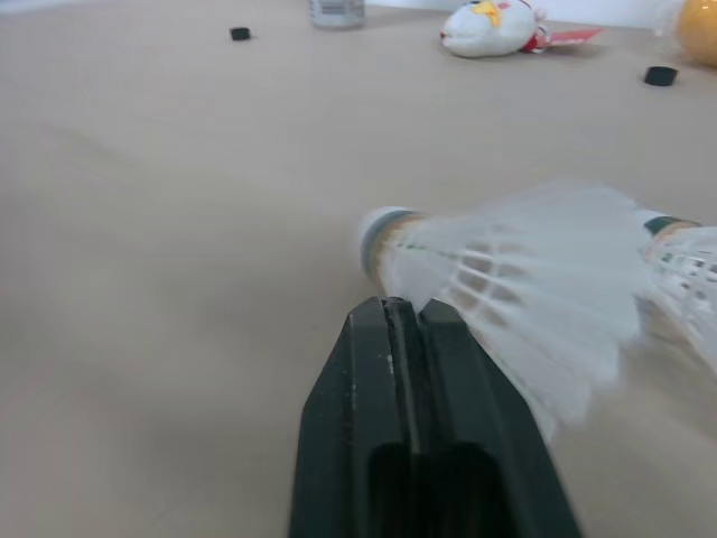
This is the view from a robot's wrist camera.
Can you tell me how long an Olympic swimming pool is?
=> An Olympic swimming pool is 50 metres long.
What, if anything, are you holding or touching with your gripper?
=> A white shuttlecock
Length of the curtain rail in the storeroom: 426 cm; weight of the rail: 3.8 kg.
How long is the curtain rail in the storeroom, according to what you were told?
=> The curtain rail in the storeroom is 426 cm long.
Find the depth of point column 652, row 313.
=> 126 mm
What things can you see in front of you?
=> Two shuttlecocks, a white bird-like toy, small black objects, part of a can-like container, a round orange object
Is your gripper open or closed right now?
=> Closed or nearly closed
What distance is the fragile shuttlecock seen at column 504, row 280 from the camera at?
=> 120 mm
